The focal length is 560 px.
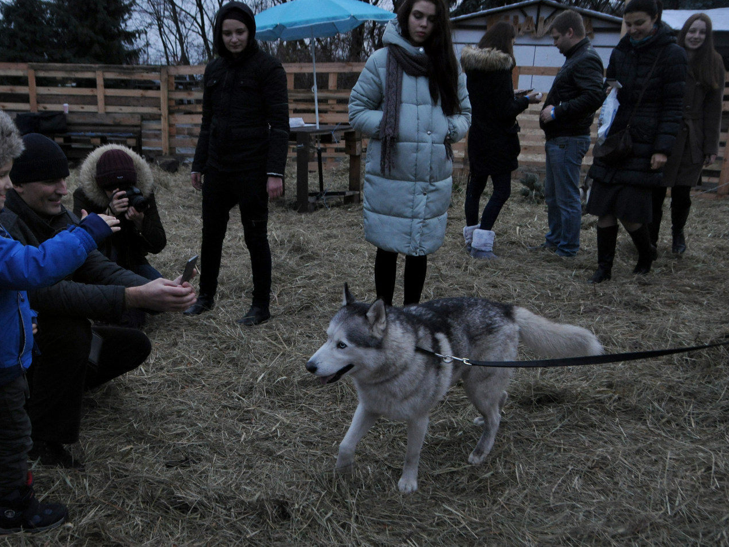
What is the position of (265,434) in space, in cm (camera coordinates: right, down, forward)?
(-50, 82, 282)

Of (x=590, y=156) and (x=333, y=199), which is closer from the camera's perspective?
(x=333, y=199)

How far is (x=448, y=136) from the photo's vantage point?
3.60 metres

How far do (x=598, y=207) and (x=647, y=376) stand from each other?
6.21ft

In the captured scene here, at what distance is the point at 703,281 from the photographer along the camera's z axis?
4992 mm

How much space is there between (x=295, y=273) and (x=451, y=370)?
118 inches

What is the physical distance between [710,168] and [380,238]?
28.0ft

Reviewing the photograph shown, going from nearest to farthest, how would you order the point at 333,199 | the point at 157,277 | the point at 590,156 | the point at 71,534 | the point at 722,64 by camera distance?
the point at 71,534 → the point at 157,277 → the point at 722,64 → the point at 333,199 → the point at 590,156

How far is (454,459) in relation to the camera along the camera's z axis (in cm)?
266

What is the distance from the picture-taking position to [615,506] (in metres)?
2.28

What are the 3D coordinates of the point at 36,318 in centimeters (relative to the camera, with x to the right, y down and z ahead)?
(-140, 19, 238)

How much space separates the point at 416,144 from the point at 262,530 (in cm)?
235

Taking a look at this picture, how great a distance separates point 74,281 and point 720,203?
9265 mm

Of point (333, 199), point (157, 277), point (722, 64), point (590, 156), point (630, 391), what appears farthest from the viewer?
point (590, 156)

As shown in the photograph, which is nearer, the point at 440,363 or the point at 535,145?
the point at 440,363

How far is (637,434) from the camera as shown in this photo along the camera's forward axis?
280 centimetres

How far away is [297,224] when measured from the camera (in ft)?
23.5

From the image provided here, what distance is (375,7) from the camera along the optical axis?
9680mm

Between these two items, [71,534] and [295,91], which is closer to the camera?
[71,534]

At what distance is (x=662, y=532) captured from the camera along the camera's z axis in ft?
6.91

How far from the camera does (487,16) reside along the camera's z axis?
14258 mm

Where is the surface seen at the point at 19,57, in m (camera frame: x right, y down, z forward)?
(-10.23, -6.40, 16.47)

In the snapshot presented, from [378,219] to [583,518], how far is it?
6.83 ft
